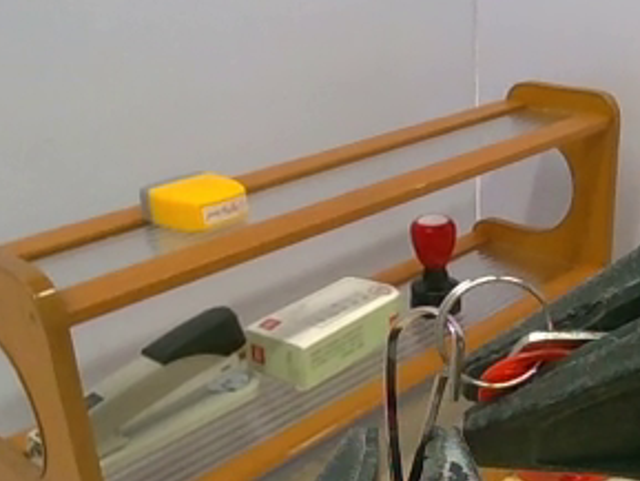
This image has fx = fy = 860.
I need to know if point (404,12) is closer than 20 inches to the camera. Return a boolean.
False
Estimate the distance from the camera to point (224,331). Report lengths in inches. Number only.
22.3
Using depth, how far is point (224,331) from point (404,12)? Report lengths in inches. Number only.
14.5
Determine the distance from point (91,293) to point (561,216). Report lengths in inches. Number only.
19.6
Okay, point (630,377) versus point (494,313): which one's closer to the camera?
point (630,377)
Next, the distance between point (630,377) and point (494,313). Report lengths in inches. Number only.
22.1
